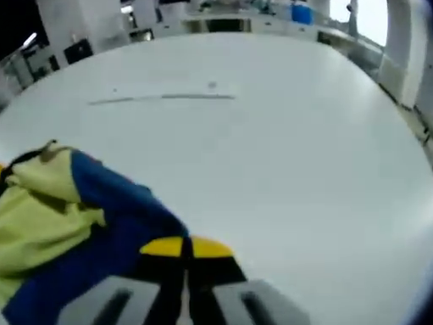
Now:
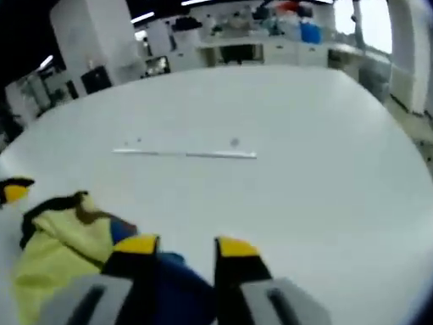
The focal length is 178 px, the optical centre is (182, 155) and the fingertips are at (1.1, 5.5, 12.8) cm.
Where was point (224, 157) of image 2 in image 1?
[200, 97]
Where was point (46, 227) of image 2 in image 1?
[16, 181]
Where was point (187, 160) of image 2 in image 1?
[163, 102]
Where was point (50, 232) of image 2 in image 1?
[19, 183]
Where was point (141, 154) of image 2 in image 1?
[117, 102]
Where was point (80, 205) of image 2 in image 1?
[46, 150]
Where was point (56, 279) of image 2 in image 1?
[20, 232]
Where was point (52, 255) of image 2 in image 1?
[18, 207]
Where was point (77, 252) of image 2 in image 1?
[40, 197]
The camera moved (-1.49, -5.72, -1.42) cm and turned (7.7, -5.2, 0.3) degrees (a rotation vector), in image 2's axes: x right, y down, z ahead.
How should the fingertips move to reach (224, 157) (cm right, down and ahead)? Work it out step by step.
In image 1: (200, 97)
Lens distortion: too large to triangulate
Depth by eye ≈ 28.1 cm
Right of the camera = (x − centre x) × depth / focal length = (224 − 182) × 28.1 / 178 = 6.6 cm
Down from the camera = (y − centre y) × depth / focal length = (157 − 155) × 28.1 / 178 = 0.3 cm
From the fingertips = (right, down, depth) − fingertips = (6.6, 0.3, 28.1) − (1.1, 5.5, 12.8) = (5.5, -5.2, 15.3) cm
Between the fingers? no
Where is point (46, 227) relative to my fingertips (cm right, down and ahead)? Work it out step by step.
In image 1: (16, 181)
Lens distortion: too large to triangulate
Depth by eye ≈ 20.6 cm
Right of the camera ≈ -22.0 cm
Down from the camera ≈ 11.7 cm
From the fingertips = (right, down, depth) − fingertips = (-22.0, 11.7, 20.6) − (1.1, 5.5, 12.8) = (-23.1, 6.2, 7.8) cm
Between the fingers? no
